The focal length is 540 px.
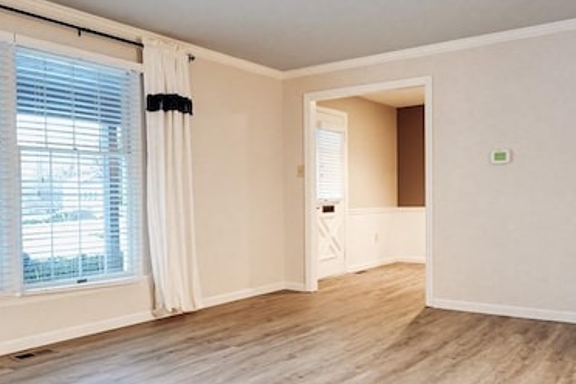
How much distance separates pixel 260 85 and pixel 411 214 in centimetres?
395

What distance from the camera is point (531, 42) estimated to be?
16.3 ft

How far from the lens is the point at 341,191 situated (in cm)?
774

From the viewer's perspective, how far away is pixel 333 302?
5569 millimetres

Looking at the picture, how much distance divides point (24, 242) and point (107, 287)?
2.74 ft

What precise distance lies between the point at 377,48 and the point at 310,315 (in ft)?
8.62

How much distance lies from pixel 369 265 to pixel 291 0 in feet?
16.5

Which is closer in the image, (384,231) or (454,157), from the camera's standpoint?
(454,157)

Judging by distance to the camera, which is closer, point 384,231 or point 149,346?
point 149,346

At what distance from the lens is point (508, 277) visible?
5055mm

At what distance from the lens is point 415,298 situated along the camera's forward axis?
585cm

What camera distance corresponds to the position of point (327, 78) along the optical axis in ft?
19.9

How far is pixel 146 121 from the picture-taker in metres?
4.61

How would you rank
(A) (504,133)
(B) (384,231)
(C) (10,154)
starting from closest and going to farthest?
1. (C) (10,154)
2. (A) (504,133)
3. (B) (384,231)

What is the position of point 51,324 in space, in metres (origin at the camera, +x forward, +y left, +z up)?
(3.89, 1.78, -1.00)

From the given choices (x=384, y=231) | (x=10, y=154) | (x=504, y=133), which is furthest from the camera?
(x=384, y=231)

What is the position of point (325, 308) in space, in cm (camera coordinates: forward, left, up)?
(526, -36, -114)

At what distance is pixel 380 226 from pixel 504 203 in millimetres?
3616

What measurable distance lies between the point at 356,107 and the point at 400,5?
383 cm

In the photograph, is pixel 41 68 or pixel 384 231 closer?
pixel 41 68

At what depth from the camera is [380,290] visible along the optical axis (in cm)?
633

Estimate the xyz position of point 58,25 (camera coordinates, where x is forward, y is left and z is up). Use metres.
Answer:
(4.01, 1.74, 1.25)

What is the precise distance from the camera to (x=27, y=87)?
381 cm
